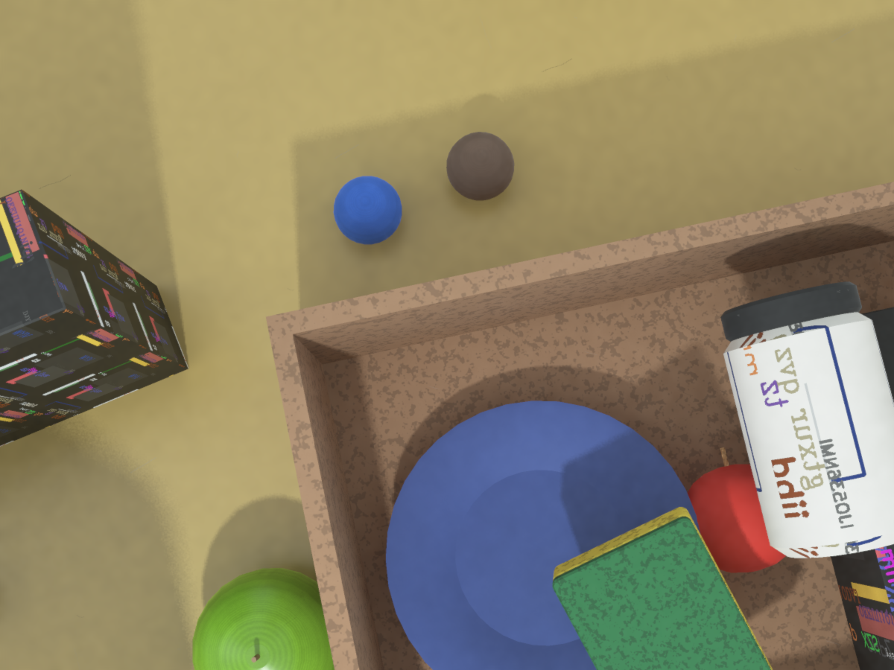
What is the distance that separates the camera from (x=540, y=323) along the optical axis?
621 millimetres

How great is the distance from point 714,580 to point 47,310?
320mm

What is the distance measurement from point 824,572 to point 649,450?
0.129m

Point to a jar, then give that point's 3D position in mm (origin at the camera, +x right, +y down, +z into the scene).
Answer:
(815, 419), at (168, 38, 480)

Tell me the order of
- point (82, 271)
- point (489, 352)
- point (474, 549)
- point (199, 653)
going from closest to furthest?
point (82, 271)
point (199, 653)
point (474, 549)
point (489, 352)

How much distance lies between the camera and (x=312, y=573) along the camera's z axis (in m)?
0.603

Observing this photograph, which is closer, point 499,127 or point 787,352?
point 787,352

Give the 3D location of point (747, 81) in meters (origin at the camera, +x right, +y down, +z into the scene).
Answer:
(0.184, -0.155, 0.647)

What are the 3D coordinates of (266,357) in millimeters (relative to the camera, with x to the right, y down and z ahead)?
(-106, 13, 622)

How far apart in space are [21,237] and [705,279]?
0.375 m

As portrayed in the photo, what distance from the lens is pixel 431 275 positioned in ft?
2.064

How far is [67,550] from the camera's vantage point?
0.606m

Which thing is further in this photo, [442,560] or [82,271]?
[442,560]

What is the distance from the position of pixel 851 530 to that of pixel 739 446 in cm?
13.9

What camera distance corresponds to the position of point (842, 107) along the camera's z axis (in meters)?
0.644

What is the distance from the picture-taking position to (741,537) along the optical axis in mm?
544

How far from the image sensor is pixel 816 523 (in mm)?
480

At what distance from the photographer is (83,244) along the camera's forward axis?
1.619 ft
